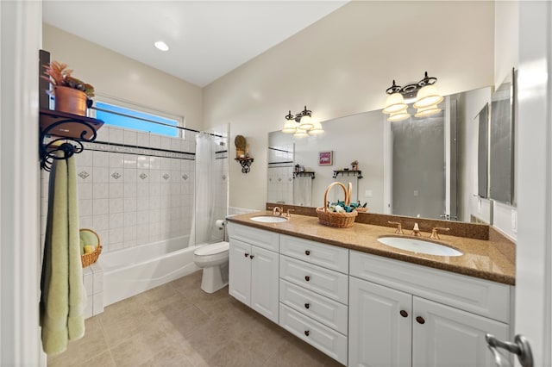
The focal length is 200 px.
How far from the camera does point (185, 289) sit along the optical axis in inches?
90.4

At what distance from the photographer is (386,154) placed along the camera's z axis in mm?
1674

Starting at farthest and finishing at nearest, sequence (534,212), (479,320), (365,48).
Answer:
(365,48), (479,320), (534,212)

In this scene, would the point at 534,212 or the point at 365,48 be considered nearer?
the point at 534,212

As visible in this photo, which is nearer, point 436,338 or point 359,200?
point 436,338

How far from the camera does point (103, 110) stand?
2.02 meters

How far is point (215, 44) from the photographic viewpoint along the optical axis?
2.42 meters

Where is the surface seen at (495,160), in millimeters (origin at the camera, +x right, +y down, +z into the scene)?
(1209, -126, 1121)

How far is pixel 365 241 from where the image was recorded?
4.09ft

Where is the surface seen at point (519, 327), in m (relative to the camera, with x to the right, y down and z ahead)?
(0.55, 0.32, 0.46)

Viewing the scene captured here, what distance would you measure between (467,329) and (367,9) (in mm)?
2334

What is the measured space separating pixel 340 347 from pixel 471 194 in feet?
4.31

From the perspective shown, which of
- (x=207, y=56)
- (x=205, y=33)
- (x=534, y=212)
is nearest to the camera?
(x=534, y=212)

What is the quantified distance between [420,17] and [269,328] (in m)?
2.72

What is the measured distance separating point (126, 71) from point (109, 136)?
2.89 feet

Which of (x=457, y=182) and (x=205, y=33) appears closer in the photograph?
(x=457, y=182)

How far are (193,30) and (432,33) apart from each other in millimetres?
2229

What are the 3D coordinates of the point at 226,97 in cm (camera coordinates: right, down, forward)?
(-74, -128, 305)

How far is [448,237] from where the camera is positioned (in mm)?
1354

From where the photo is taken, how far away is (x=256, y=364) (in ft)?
4.53

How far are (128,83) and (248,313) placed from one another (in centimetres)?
311

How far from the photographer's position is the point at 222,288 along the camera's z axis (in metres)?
2.31

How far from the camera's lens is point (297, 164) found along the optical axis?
2264mm
